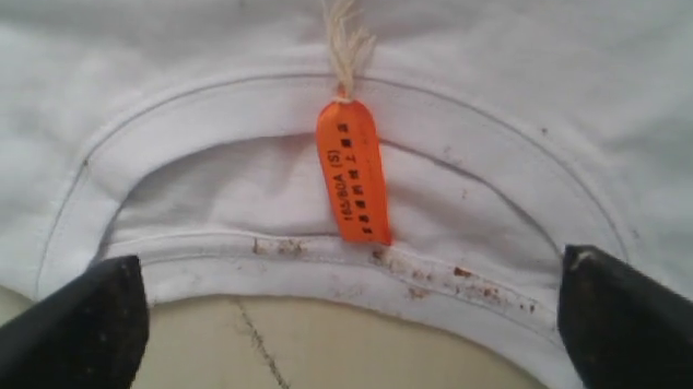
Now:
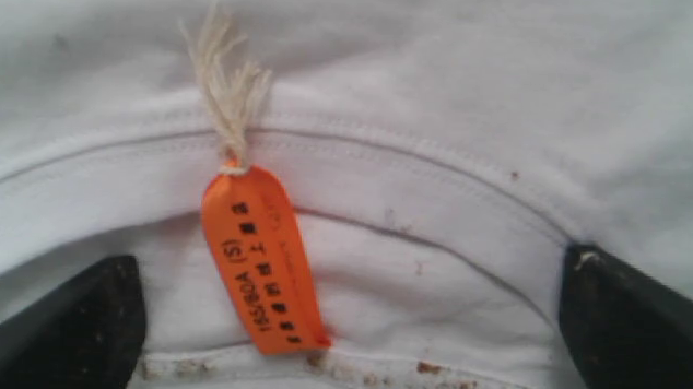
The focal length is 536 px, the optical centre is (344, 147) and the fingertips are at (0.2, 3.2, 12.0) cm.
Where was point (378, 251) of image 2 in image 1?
[435, 178]
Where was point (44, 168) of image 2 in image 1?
[213, 89]
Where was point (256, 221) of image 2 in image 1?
[352, 139]
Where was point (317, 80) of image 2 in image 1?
[407, 46]
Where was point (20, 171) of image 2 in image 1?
[197, 89]
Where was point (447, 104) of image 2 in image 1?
[498, 73]
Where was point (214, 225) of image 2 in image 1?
[324, 137]
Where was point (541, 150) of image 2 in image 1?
[565, 114]
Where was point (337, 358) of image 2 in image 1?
[395, 255]
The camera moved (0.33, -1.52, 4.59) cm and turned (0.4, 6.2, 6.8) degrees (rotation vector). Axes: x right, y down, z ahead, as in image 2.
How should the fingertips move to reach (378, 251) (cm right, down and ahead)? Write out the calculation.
In image 1: (435, 178)
Lens distortion: small
Corrected for the turn = (435, 178) rotated by (-0.4, -6.2, -6.8) degrees = (380, 174)
Parallax in y = 174 - 251 = -77 px
Pixels from centre = 174 - 147 = 27 px
Depth = (focal length × move down - pixels from centre × move ahead) / parallax = (536 × (-1.52) - 27 × 4.59) / (-77) = (-814.72 - 123.93) / (-77) = -938.65 / (-77) = 12.2 cm
Right of the camera = (x - centre x) × depth / focal length = (378 - 344) × 12.2 / 536 = 0.8 cm
Down from the camera = (y - centre y) × depth / focal length = (251 - 147) × 12.2 / 536 = 2.4 cm
Offset = (right, down, depth) - fingertips = (0.8, 2.4, 12.2) - (0.2, 3.2, 12.0) = (0.6, -0.8, 0.2) cm
Would the fingertips close on that exact spot? maybe
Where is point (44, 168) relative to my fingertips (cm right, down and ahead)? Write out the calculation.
In image 1: (213, 89)
Lens distortion: small
Corrected for the turn = (213, 89) rotated by (-0.4, -6.2, -6.8) degrees = (144, 111)
Parallax in x = 144 - 44 = 100 px
Pixels from centre = 144 - 344 = -200 px
Depth = (focal length × move right - pixels from centre × move ahead) / parallax = (536 × 0.33 - (-200) × 4.59) / 100 = (176.88 - (-918)) / 100 = 1094.88 / 100 = 10.9 cm
Right of the camera = (x - centre x) × depth / focal length = (44 - 344) × 10.9 / 536 = -6.1 cm
Down from the camera = (y - centre y) × depth / focal length = (168 - 147) × 10.9 / 536 = 0.4 cm
Offset = (right, down, depth) - fingertips = (-6.1, 0.4, 10.9) - (0.2, 3.2, 12.0) = (-6.3, -2.8, -1.1) cm
Would the fingertips close on that exact spot? no
